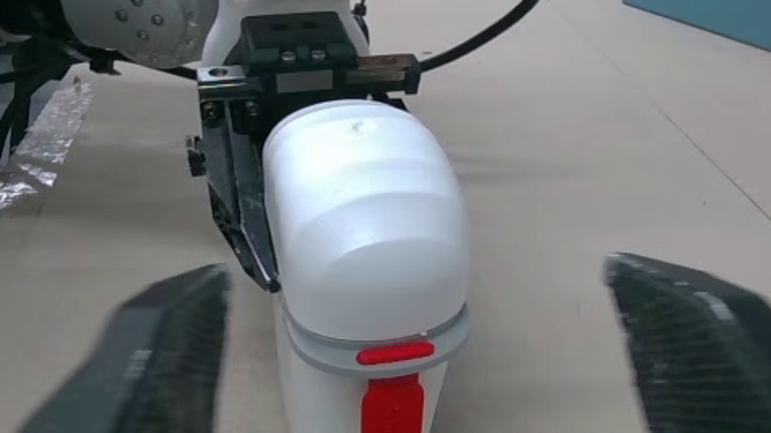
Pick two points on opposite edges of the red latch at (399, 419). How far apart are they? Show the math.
Physical size: about 1.6 cm
Endpoints: (361, 419), (424, 419)
Size in the image = 424 - 361 = 63 px
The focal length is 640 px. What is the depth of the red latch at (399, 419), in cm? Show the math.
Distance from the camera = focal length * physical size / size in the image = 640 * 1.6 / 63 = 16.3 cm
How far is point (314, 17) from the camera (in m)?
0.221
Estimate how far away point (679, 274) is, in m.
0.085
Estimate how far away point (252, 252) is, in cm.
16.8
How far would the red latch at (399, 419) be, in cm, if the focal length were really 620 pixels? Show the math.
Distance from the camera = focal length * physical size / size in the image = 620 * 1.6 / 63 = 15.7 cm
